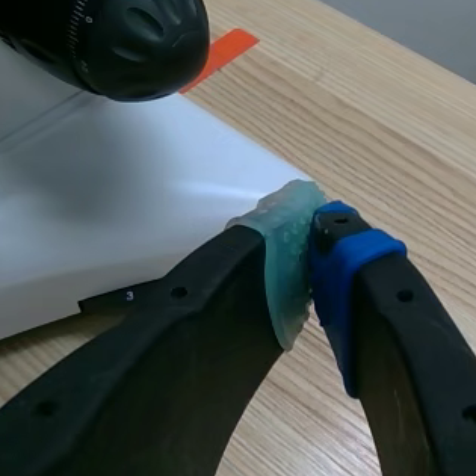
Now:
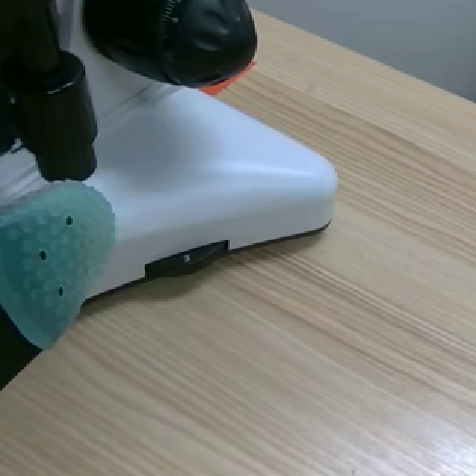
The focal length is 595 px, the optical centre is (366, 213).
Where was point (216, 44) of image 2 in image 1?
[143, 53]
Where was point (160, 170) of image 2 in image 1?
[97, 191]
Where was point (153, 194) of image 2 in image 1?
[83, 222]
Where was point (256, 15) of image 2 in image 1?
out of view
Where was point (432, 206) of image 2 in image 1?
[442, 236]
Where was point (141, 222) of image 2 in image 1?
[65, 257]
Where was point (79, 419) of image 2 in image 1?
out of view
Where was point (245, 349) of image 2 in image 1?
hidden
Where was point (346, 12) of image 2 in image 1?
out of view
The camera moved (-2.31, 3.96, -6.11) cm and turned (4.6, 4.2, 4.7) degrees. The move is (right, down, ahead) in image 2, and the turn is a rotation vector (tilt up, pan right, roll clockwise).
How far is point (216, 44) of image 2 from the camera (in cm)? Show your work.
In image 1: (143, 53)
Lens distortion: small
Without the rotation = (143, 53) rotated by (-4.6, -4.2, -4.7) degrees = (85, 120)
Shift in x = 85 − 216 = -131 px
Pixels from centre = 85 − 366 = -281 px
Depth = (focal length × move right − pixels from centre × move ahead) ÷ shift = (595 × (-2.31) − (-281) × (-6.11)) ÷ (-131) = (-1374.45 − 1716.91) ÷ (-131) = -3091.36 ÷ (-131) = 23.6 cm
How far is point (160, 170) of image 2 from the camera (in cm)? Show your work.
In image 1: (97, 191)
Lens distortion: small
Without the rotation = (97, 191) rotated by (-4.6, -4.2, -4.7) degrees = (43, 264)
Shift in x = 43 − 160 = -117 px
Pixels from centre = 43 − 366 = -323 px
Depth = (focal length × move right − pixels from centre × move ahead) ÷ shift = (595 × (-2.31) − (-323) × (-6.11)) ÷ (-117) = (-1374.45 − 1973.53) ÷ (-117) = -3347.98 ÷ (-117) = 28.6 cm
